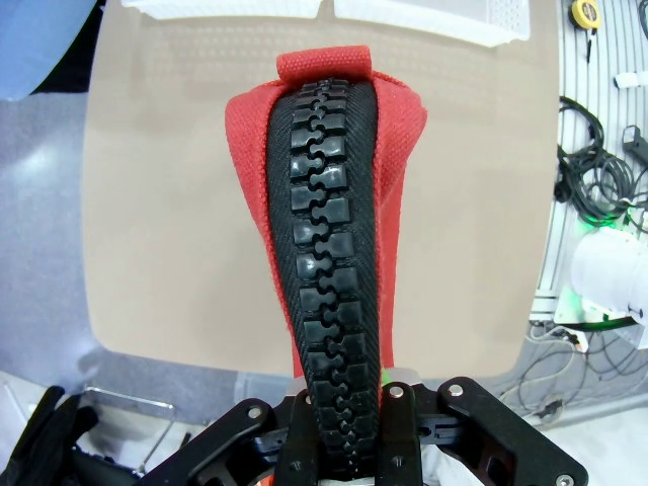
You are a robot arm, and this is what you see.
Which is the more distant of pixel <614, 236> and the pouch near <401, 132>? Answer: pixel <614, 236>
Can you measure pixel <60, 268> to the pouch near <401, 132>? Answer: 67.8 inches
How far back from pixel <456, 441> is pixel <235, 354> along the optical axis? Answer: 13.4 inches
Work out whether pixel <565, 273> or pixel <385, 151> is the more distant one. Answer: pixel <565, 273>
